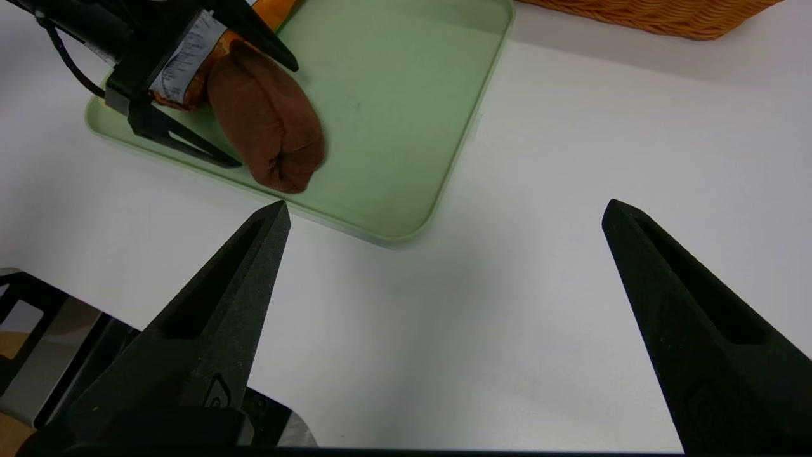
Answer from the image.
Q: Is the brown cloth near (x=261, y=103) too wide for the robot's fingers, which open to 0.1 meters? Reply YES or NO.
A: NO
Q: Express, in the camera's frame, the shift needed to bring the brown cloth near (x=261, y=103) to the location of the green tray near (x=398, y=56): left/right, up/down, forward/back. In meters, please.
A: 0.103 right, 0.069 up, 0.077 forward
